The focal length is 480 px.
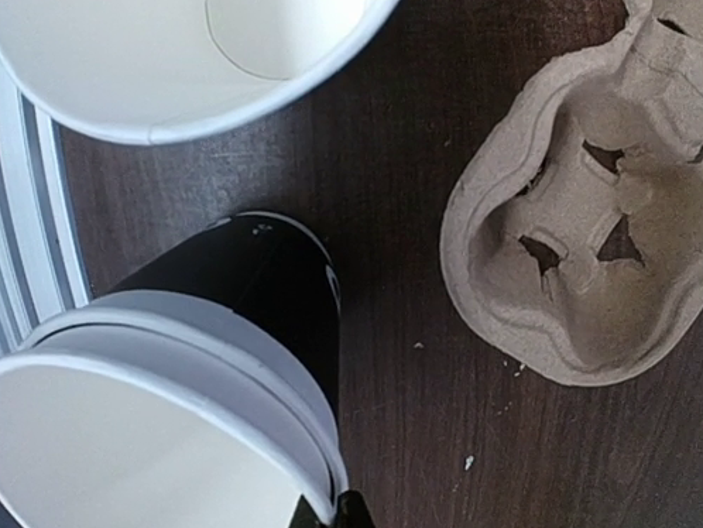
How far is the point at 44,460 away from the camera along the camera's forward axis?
0.094 meters

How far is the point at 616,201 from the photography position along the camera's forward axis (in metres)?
0.175

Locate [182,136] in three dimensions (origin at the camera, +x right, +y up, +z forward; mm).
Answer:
(-27, 21, 72)

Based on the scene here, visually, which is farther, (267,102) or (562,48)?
(562,48)

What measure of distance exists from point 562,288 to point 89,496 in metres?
0.178

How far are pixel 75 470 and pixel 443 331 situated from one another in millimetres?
152

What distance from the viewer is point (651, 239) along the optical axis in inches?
6.42

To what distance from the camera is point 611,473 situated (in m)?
0.227

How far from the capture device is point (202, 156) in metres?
0.184

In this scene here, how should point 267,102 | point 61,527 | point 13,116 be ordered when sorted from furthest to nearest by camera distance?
point 13,116, point 61,527, point 267,102

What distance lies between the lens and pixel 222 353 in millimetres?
83

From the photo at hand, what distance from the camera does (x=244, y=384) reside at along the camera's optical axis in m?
0.080

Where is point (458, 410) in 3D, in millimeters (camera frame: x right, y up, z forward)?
(51, -69, 217)

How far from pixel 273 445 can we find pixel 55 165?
18.5cm

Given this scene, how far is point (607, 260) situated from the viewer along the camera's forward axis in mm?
182

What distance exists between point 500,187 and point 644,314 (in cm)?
7.9

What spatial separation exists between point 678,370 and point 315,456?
0.698 ft

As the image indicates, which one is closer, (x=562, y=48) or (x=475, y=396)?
(x=562, y=48)

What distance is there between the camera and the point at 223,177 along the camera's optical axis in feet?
0.611

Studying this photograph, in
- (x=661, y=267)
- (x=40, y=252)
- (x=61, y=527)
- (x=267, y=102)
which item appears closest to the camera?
(x=267, y=102)

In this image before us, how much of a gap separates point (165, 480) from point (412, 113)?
0.483ft

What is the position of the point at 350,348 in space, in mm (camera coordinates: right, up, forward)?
(0, -37, 208)

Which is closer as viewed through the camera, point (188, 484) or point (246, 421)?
point (246, 421)
